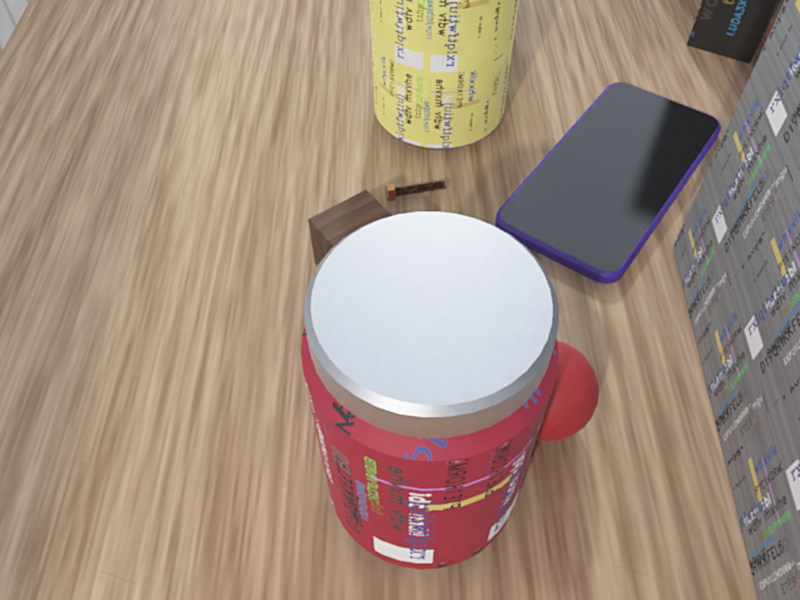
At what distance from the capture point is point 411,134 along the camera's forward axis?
384 millimetres

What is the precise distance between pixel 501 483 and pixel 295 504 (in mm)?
98

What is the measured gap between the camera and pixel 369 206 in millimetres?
324

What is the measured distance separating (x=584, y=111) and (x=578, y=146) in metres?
0.042

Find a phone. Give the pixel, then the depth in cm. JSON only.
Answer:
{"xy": [609, 181], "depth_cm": 36.6}

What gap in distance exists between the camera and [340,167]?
1.265 feet

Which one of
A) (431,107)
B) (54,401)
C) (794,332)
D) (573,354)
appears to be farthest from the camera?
(431,107)

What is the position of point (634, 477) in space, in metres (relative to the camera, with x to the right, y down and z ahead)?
(0.092, 0.069, 0.278)

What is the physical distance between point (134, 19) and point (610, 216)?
339 mm

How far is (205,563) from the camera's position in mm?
259

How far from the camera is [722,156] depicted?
0.294 m

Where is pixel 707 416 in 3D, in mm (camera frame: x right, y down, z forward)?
(127, 48, 294)

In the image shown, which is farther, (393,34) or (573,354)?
(393,34)

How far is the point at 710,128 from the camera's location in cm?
39.1

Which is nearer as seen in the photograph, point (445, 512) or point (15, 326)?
point (445, 512)

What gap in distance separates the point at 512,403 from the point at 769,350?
0.412 ft

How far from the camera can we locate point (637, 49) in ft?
1.475

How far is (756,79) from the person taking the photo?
0.265 metres
